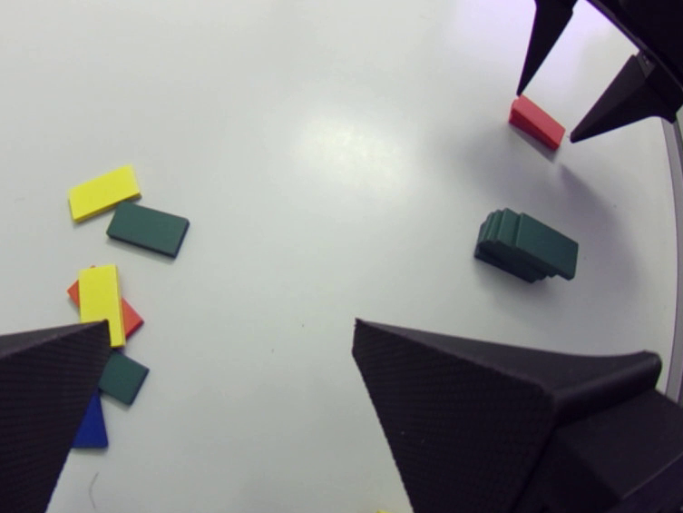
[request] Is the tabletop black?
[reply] No, it's white.
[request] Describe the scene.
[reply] Flat, coloured blocks lie on a shiny white surface, some scattered on the left and a stack on the right. Large black gripper jaws fill the bottom of the view. Another pair of pointed black fingers reaches in from the top right.
[request] the depth at the dark green brick seen at 121,378?
[reply] 16.9 cm
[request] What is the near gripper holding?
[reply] Nothing; its jaws are open.
